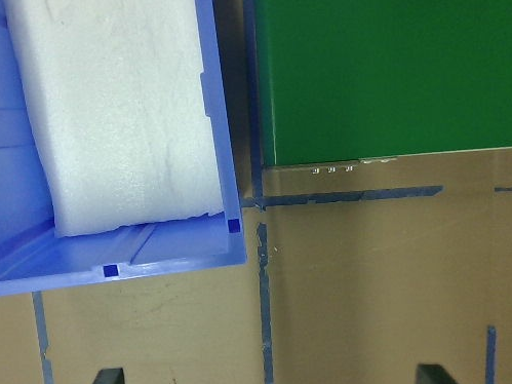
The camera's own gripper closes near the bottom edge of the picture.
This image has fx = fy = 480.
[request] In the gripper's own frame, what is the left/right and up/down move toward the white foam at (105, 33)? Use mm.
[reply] left by 126 mm; up by 181 mm
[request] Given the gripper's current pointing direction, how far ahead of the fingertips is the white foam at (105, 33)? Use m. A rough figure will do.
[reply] 0.29 m
